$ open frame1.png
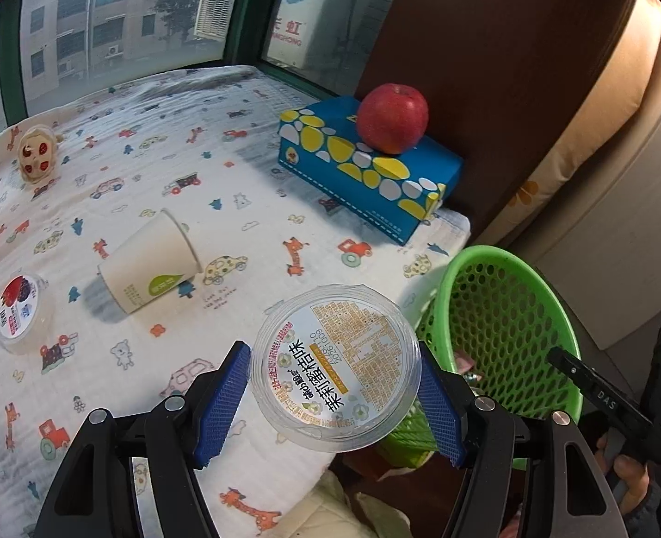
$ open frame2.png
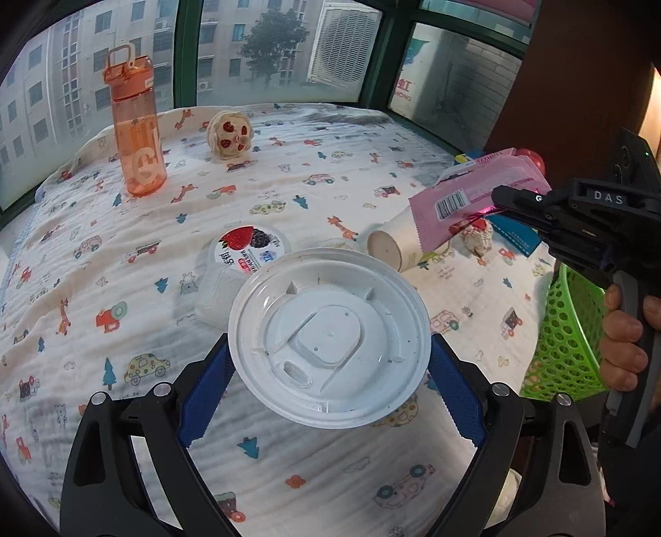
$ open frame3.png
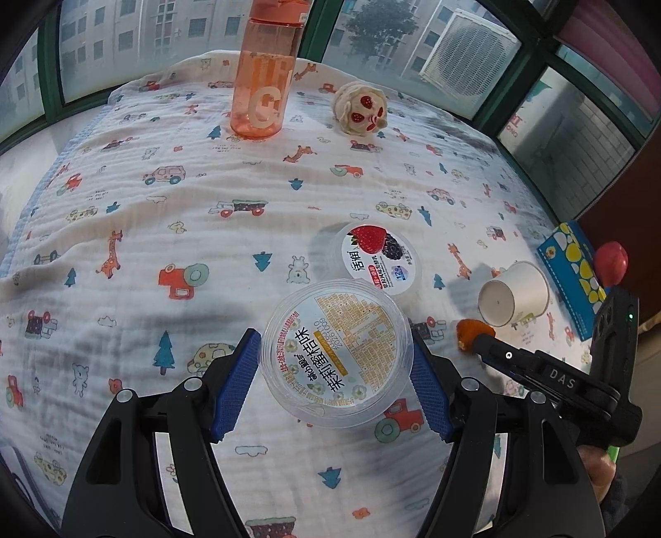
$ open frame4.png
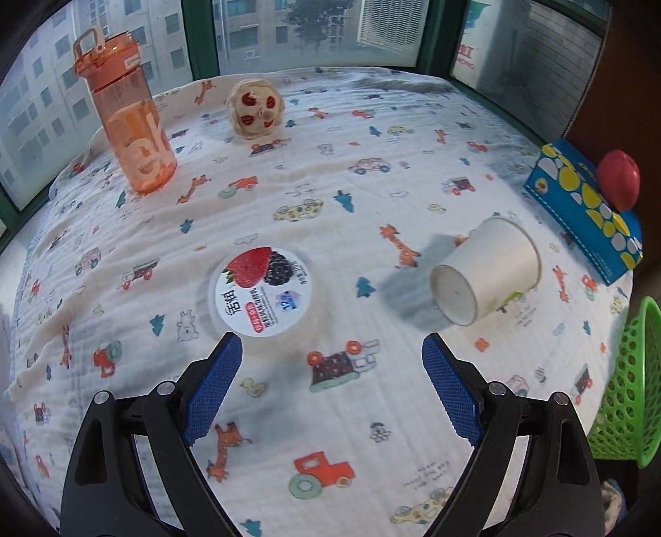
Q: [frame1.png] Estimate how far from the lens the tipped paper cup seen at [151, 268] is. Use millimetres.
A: The depth is 200mm.
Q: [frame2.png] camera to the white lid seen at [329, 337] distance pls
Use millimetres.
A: Its depth is about 109mm.
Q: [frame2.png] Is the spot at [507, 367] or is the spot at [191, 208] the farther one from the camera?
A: It's the spot at [191, 208].
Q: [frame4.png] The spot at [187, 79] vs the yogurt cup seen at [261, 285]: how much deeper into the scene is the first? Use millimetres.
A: Just about 159mm.
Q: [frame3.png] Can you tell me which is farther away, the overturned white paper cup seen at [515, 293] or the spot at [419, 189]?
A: The spot at [419, 189] is further.
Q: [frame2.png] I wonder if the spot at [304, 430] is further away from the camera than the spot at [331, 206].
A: No
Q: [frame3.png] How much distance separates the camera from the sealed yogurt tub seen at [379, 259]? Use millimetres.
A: 227mm.
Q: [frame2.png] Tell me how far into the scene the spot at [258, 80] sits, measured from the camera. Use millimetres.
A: 519mm or so.
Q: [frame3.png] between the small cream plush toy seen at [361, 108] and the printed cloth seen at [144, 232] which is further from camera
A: I'd go with the small cream plush toy.
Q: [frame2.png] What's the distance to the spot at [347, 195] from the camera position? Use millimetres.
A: About 383mm.
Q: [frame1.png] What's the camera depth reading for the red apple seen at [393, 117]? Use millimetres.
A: I'd say 270mm.
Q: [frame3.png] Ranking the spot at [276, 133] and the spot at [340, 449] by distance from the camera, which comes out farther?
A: That would be the spot at [276, 133].
